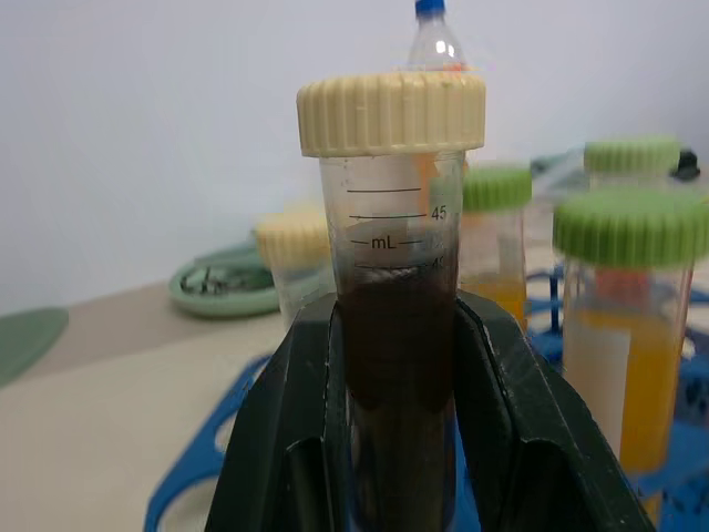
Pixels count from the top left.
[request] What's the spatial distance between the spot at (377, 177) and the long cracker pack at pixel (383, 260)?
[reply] no long cracker pack visible
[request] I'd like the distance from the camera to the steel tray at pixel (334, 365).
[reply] not found
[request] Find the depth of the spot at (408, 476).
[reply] 91 mm
